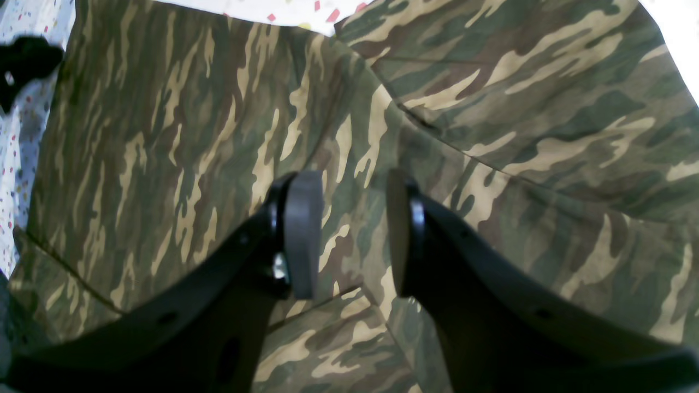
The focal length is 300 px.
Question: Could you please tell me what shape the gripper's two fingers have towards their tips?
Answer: They are narrow and upright, with blunt, flattish tips.

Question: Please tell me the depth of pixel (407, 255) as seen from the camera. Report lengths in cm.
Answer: 8.8 centimetres

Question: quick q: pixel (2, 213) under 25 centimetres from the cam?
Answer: no

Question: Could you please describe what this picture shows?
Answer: A dark two-fingered gripper is held over rumpled camouflage-patterned fabric, with a pale, speckled surface showing at the edges.

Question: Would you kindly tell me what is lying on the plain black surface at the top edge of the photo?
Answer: That surface is pale and speckled, not plain black; camouflage fabric lies on it.

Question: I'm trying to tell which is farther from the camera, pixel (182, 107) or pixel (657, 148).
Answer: pixel (182, 107)

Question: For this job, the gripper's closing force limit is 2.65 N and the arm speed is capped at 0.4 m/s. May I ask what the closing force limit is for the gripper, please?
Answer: The gripper's closing force limit is 2.65 N.

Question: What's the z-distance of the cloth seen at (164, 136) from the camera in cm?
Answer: 30.4 centimetres

